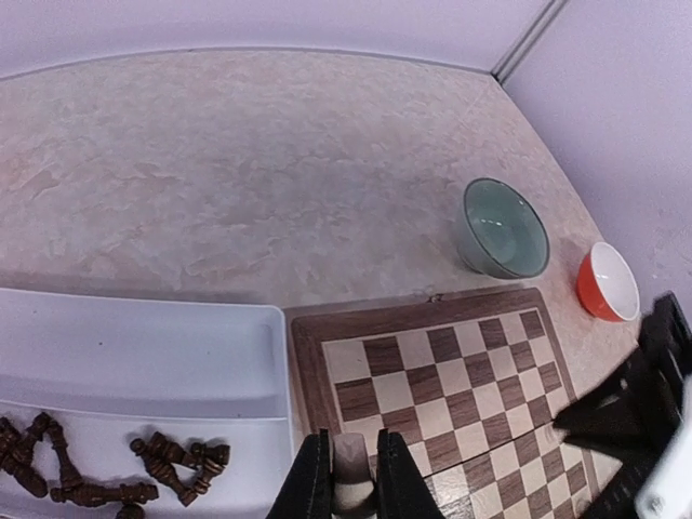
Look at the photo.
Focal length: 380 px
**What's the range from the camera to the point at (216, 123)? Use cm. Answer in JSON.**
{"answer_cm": 38.3}

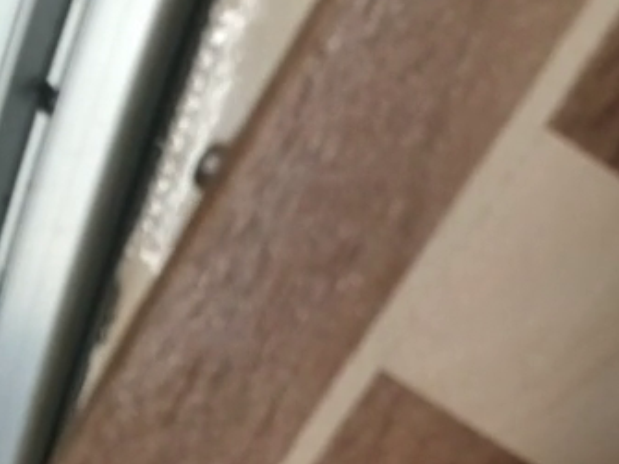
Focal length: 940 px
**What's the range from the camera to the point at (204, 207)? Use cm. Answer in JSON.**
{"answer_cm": 10.0}

